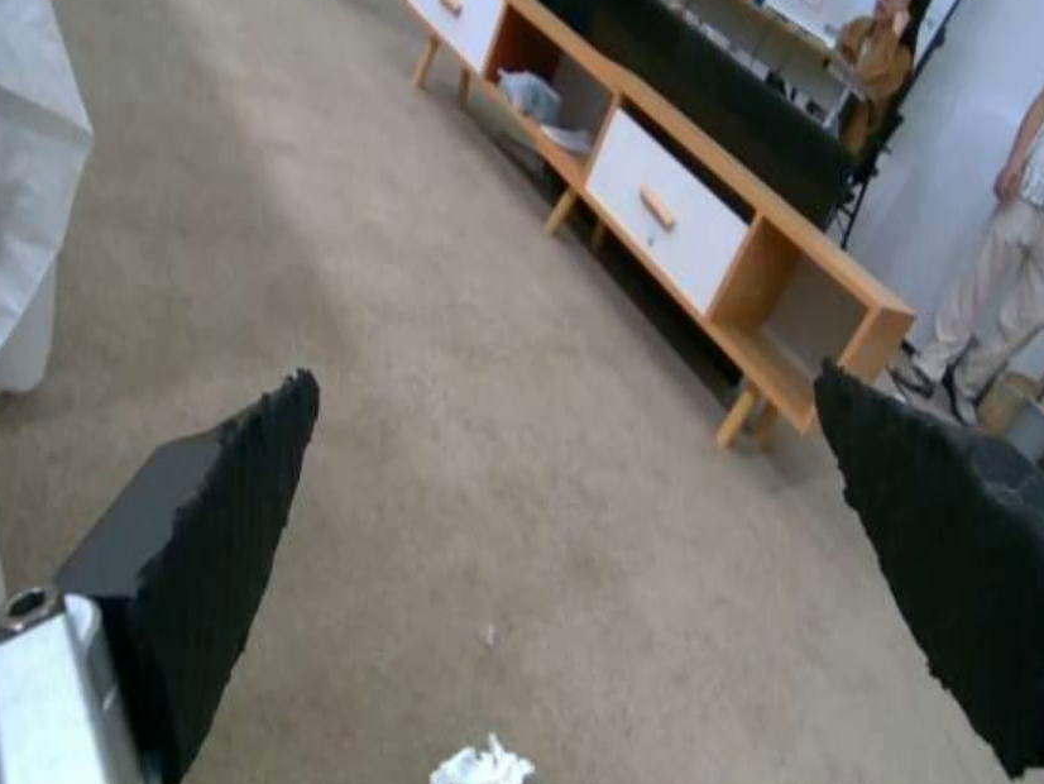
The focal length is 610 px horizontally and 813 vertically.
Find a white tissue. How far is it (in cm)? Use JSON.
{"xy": [492, 773], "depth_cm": 59.8}
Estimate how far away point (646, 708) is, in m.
0.787
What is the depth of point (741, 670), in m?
0.929
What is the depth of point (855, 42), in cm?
275.6
